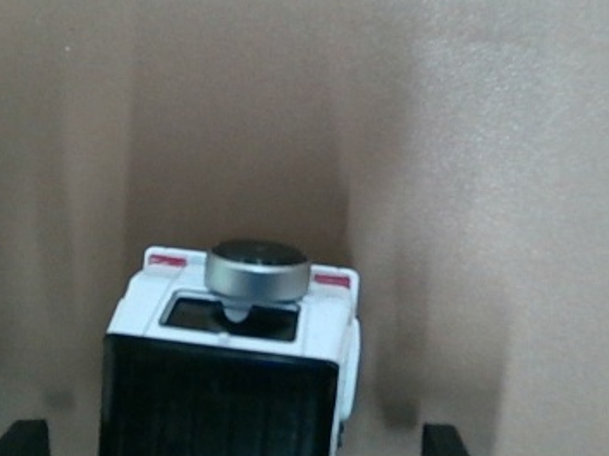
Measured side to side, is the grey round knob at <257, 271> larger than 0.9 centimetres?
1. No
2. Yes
2
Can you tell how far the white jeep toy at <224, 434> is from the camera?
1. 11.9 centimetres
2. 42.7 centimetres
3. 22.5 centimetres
1
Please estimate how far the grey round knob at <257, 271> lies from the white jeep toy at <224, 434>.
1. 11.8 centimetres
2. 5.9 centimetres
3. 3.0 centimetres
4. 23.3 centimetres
3
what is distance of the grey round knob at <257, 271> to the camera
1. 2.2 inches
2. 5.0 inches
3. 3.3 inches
2
